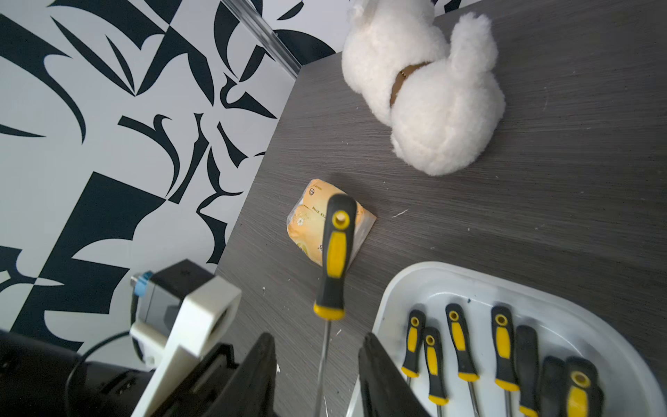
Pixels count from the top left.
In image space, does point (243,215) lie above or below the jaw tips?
above

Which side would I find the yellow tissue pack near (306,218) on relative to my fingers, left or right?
left

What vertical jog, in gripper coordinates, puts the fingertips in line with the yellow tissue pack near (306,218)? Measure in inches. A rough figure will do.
down by 4

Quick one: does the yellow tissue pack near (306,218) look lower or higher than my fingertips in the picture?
higher

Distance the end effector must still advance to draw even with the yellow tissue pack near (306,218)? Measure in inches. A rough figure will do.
11

